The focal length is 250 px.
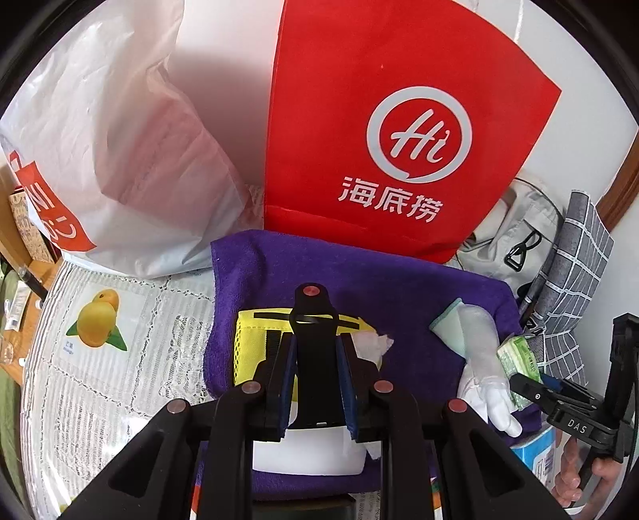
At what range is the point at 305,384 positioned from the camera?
113 mm

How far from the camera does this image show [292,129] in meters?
0.156

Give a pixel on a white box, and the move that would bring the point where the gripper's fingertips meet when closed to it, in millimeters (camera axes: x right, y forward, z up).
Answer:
(308, 452), offset (-4, -7, -73)

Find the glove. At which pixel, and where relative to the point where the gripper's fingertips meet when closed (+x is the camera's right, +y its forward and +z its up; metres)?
[479, 352], offset (0.167, 0.069, -0.041)

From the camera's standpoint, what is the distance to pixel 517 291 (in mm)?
266

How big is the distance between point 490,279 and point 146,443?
1.156 ft

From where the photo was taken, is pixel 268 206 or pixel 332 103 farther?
pixel 268 206

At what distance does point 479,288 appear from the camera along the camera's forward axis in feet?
0.856

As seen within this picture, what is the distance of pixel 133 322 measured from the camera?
18.3 centimetres

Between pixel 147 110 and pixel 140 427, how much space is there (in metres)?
0.232

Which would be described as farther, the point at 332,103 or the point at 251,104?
the point at 251,104

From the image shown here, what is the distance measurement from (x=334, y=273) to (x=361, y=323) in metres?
0.068

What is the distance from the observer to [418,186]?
186 mm

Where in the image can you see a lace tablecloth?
(120,380)

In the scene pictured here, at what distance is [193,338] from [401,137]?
0.769 feet

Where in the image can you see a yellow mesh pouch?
(256, 344)

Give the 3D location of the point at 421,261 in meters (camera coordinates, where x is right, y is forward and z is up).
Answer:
(0.114, 0.246, 0.017)

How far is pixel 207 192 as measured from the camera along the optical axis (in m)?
0.177

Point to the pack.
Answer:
(519,356)

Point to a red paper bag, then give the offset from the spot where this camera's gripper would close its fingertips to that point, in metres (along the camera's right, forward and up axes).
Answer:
[399,120], offset (0.060, 0.009, 0.145)

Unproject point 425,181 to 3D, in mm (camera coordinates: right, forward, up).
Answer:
(93, 180, 81)

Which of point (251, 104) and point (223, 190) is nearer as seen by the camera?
point (223, 190)

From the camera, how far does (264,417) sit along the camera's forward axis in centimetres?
6.6
